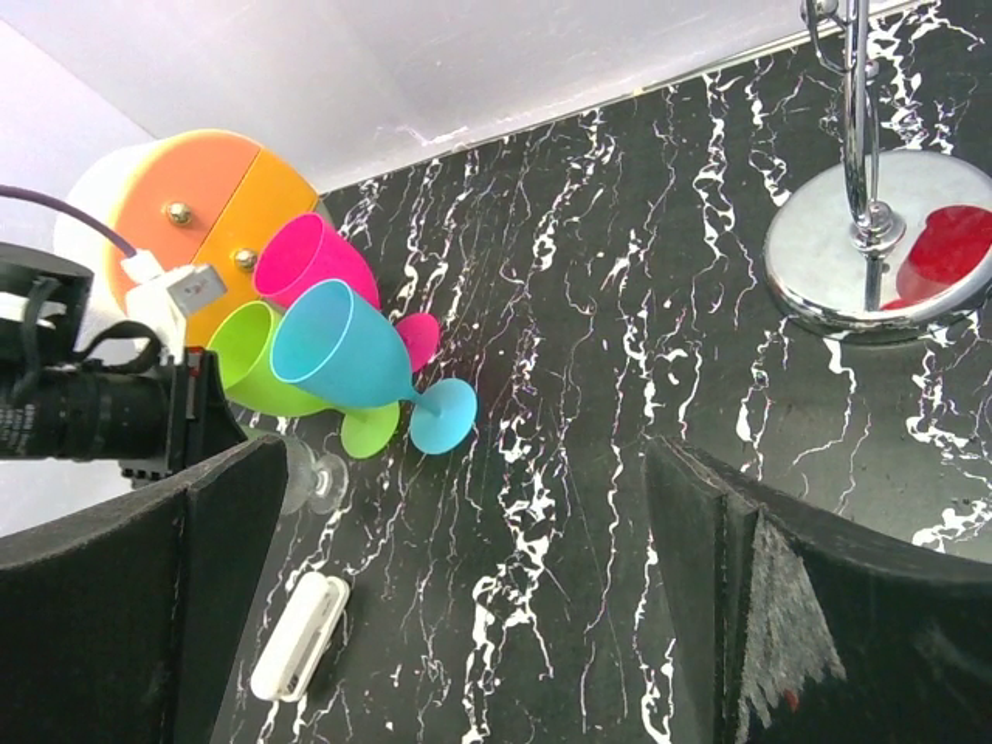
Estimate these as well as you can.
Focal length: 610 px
> distance from camera to the green cup located at (242, 340) in cm? Answer in JSON.
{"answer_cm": 51.7}
> Tell me which way, left or right, the TCP should go for the green cup located at (242, 340). Answer in JSON.
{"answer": "left"}
